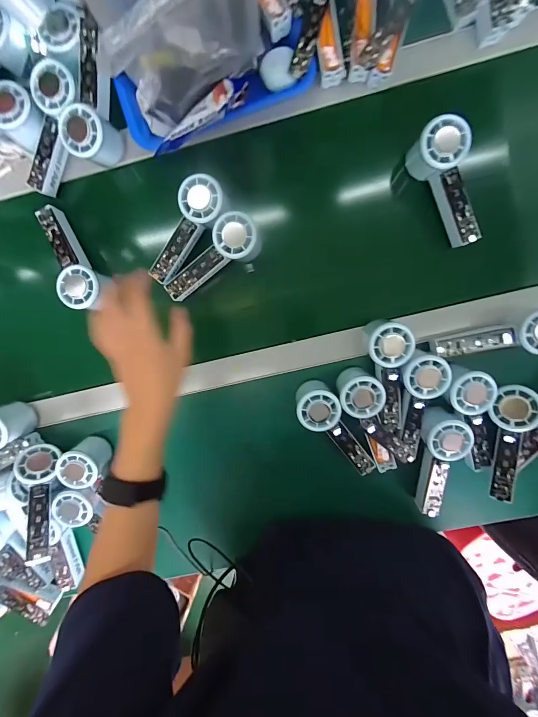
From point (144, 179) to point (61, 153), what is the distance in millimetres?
121

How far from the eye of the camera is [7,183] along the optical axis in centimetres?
61.2

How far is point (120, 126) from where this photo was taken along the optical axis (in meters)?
0.442

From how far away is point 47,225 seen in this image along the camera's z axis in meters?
0.447

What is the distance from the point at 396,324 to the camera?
40.9 cm

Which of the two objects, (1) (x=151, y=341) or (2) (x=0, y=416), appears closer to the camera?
(1) (x=151, y=341)

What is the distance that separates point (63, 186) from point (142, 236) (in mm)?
247

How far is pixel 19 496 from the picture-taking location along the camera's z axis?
1.576ft

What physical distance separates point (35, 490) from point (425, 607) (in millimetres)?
520

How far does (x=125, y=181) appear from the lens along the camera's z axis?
0.527 m

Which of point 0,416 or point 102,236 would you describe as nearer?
point 0,416

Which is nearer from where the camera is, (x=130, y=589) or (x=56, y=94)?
(x=130, y=589)

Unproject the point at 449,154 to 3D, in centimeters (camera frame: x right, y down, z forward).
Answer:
(21.8, -24.6, 38.9)

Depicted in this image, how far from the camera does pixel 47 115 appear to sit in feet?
1.348

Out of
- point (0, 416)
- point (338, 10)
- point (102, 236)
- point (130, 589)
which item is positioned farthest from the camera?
point (102, 236)

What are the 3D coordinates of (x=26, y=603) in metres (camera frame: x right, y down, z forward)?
(-0.390, 0.393, 0.517)

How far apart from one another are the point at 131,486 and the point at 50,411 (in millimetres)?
308

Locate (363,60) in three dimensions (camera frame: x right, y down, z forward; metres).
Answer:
(0.117, -0.368, 0.397)

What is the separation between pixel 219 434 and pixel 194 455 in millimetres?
52

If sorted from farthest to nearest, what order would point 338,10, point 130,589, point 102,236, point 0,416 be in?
point 102,236 > point 0,416 > point 338,10 > point 130,589

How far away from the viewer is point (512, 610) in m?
0.794

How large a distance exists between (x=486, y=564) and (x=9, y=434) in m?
1.101

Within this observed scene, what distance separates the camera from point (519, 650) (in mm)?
920
